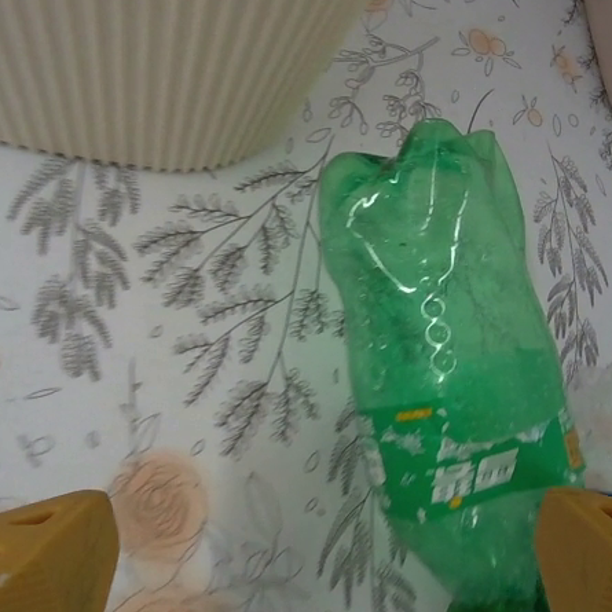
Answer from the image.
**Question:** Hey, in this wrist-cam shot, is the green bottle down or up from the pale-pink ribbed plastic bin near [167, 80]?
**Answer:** Down.

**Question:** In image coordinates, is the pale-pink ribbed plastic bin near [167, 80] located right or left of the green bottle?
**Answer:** Left.

